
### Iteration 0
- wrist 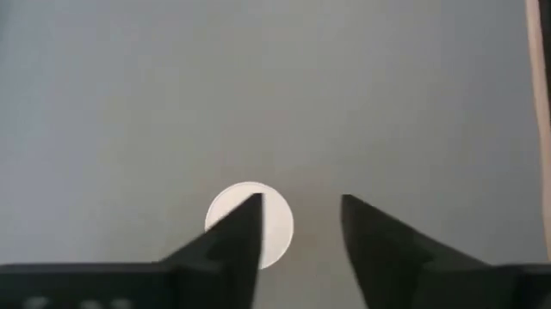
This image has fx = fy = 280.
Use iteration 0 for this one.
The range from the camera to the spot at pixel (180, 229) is 20.2 cm.

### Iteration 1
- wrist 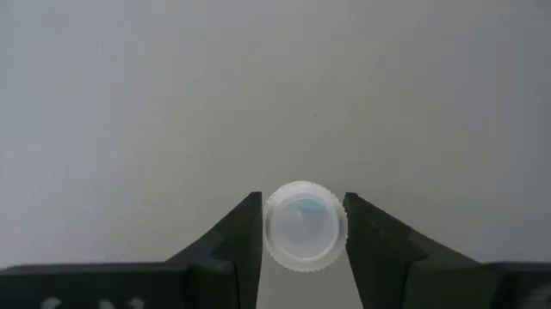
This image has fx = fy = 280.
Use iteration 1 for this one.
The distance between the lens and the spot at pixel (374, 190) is 17.3 cm.
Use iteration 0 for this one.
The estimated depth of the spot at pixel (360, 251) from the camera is 8.6 cm.
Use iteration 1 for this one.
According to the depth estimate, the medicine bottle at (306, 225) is 10.1 cm from the camera.
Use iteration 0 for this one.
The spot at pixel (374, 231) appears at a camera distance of 7.6 cm.
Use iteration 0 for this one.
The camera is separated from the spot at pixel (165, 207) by 20.2 cm.
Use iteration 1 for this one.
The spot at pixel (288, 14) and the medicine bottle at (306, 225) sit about 14.3 cm from each other.
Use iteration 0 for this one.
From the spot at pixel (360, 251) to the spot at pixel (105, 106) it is 20.5 cm.
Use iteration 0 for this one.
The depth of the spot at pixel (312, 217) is 20.7 cm.
